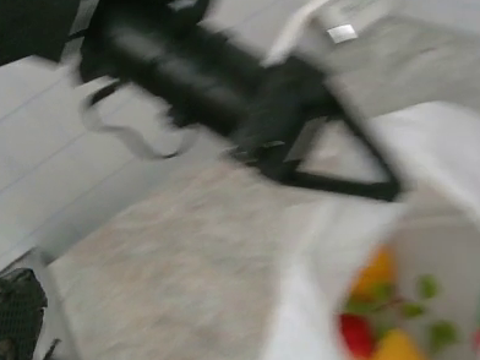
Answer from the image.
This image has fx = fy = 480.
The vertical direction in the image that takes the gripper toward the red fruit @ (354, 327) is down.
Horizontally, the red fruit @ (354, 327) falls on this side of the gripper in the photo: right
